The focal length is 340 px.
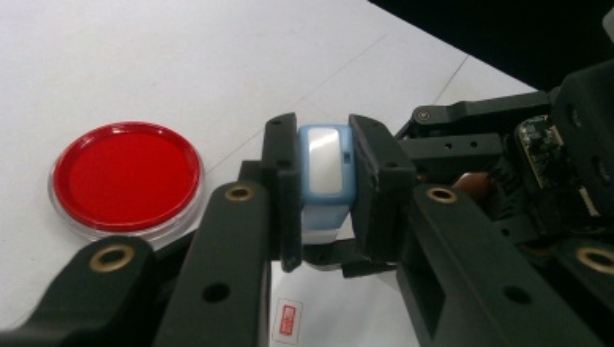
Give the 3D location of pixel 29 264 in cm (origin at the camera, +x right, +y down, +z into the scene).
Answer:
(-13.2, 4.3, 15.6)

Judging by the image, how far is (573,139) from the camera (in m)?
0.115

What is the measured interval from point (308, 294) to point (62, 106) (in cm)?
19.9

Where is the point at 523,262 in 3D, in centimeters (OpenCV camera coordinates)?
(3.7, 1.5, 6.0)

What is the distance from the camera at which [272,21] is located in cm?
36.4

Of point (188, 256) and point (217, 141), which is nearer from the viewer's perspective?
point (188, 256)

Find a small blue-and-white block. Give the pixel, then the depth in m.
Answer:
(325, 171), 0.102 m

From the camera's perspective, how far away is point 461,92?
37.0 cm

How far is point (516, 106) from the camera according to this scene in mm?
141

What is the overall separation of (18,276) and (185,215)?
0.258 feet

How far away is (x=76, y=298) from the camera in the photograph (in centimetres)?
5.1

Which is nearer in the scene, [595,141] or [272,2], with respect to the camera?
[595,141]

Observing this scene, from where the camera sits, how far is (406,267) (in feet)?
0.284

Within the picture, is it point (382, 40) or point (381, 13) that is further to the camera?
point (381, 13)

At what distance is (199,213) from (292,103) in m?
0.131

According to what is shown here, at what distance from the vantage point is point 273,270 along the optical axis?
0.189m

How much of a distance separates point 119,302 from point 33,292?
0.466 ft

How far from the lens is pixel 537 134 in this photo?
13.4cm
